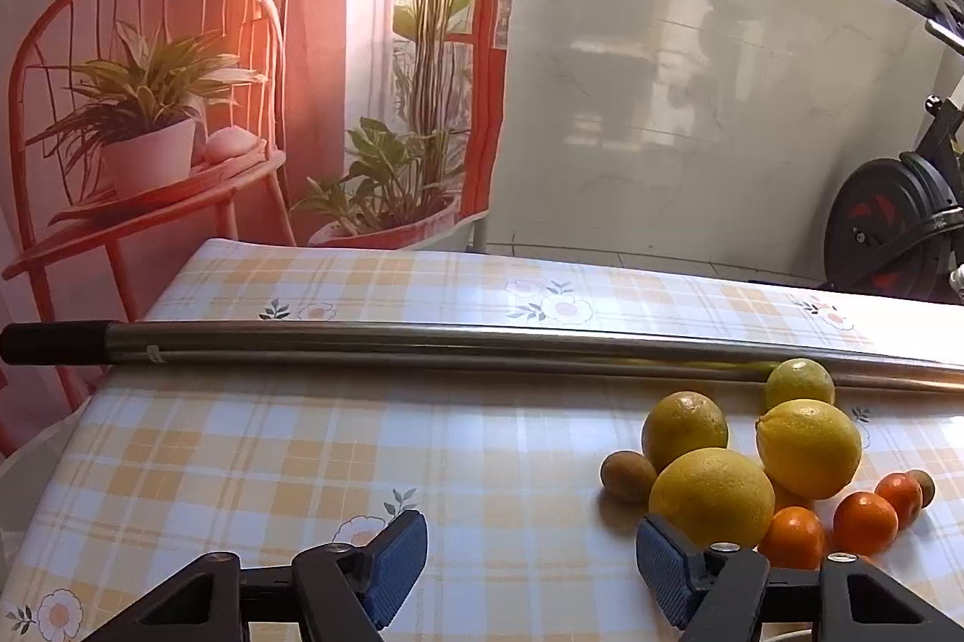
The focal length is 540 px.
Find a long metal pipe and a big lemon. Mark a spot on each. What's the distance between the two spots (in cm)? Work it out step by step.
Long metal pipe: pixel (474, 348), depth ≈ 31.6 cm
Big lemon: pixel (714, 494), depth ≈ 22.0 cm
Gap across the image ≈ 13.2 cm
Depth gap = 31.6 − 22.0 = 9.6 cm
Total distance = √(gap across the image² + depth gap²) = √(13.2² + 9.6²) = 16.3 cm
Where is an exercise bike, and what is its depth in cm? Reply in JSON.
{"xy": [903, 221], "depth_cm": 103.2}
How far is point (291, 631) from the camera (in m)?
0.20
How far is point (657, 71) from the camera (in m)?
1.14
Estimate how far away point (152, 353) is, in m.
0.28
